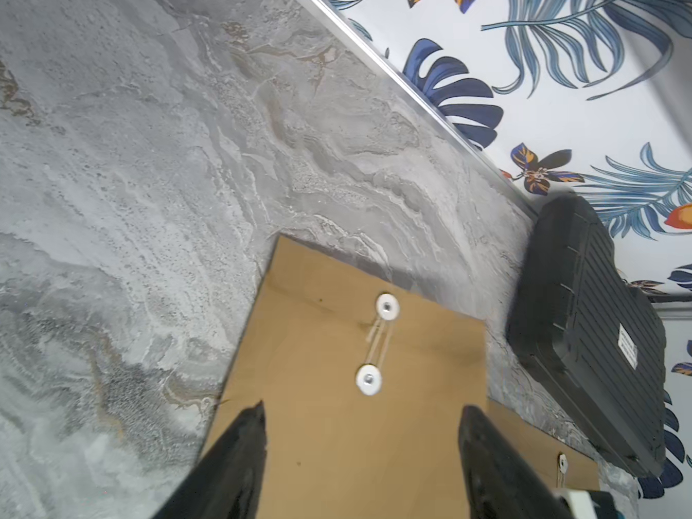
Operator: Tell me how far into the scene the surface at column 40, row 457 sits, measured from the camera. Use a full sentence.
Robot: The surface at column 40, row 457 lies at roughly 225 mm from the camera.
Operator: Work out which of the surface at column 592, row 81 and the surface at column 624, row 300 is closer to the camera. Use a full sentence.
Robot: The nearer to the camera, of the surface at column 592, row 81 and the surface at column 624, row 300, is the surface at column 592, row 81.
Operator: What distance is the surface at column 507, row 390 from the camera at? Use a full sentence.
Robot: The surface at column 507, row 390 has a depth from the camera of 485 mm.
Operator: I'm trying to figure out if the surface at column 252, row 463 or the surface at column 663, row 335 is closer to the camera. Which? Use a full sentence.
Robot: For the surface at column 252, row 463 versus the surface at column 663, row 335, closer to the camera is the surface at column 252, row 463.
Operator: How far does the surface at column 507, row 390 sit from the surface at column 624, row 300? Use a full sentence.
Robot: The real-world distance between the surface at column 624, row 300 and the surface at column 507, row 390 is approximately 285 mm.
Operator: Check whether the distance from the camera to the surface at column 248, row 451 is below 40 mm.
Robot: no
